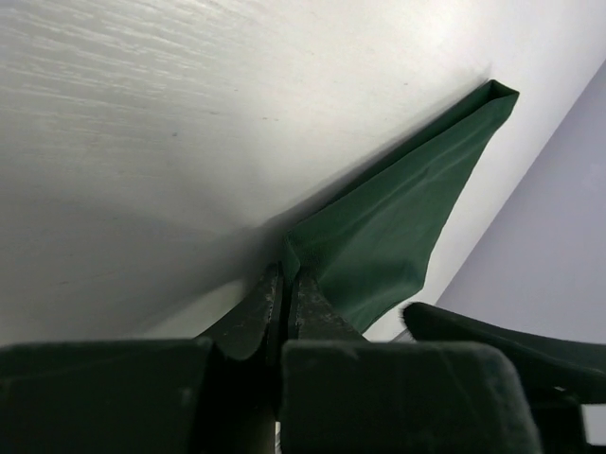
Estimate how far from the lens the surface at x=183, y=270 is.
0.118 meters
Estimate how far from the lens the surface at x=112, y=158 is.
0.079 meters
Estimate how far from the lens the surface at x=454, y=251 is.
0.522 meters
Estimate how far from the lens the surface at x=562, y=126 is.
0.596 meters
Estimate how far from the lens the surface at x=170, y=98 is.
0.081 meters
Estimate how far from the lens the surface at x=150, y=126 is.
0.081 meters
